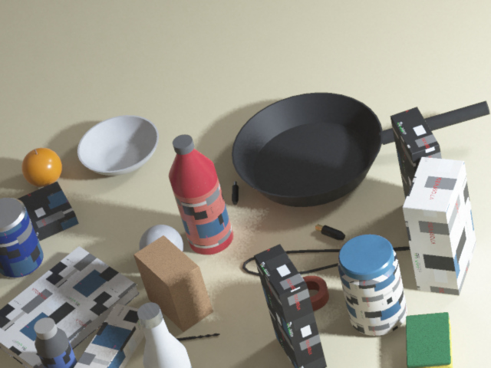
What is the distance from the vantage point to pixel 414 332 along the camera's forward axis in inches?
94.00

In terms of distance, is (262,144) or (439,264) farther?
(262,144)

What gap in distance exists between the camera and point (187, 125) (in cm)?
284.8

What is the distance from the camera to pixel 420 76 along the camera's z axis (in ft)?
9.263

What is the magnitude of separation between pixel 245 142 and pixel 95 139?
0.868ft

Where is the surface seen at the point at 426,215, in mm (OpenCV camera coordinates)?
(249, 44, 2365)

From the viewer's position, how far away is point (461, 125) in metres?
2.719

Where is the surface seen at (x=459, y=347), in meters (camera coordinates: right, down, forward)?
(0.297, 0.228, 2.394)

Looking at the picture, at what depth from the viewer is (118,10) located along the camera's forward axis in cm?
311.5

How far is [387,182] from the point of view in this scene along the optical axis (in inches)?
104.65

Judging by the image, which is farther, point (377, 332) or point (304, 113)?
point (304, 113)

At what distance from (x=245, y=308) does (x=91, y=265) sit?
0.261 meters

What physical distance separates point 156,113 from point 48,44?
1.019 feet

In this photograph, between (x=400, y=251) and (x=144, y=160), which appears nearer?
(x=400, y=251)

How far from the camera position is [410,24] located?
2923 millimetres

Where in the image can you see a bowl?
(118, 145)

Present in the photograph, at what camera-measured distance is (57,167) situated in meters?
2.780

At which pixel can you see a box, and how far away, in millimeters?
[173,283], 2451 millimeters

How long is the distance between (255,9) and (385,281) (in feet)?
2.704
